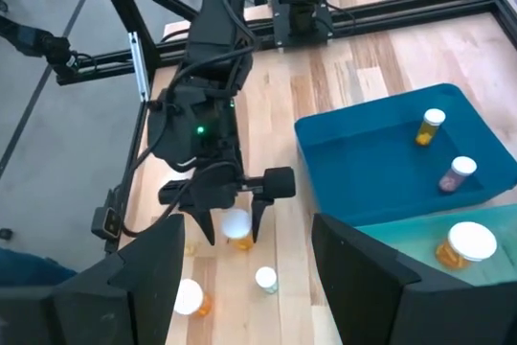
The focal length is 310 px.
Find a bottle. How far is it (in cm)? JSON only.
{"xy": [435, 116], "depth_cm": 46.3}
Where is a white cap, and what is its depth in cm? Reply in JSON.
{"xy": [473, 241], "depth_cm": 36.1}
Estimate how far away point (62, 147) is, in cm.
203.8
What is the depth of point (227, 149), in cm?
37.4
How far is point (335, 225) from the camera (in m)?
0.093
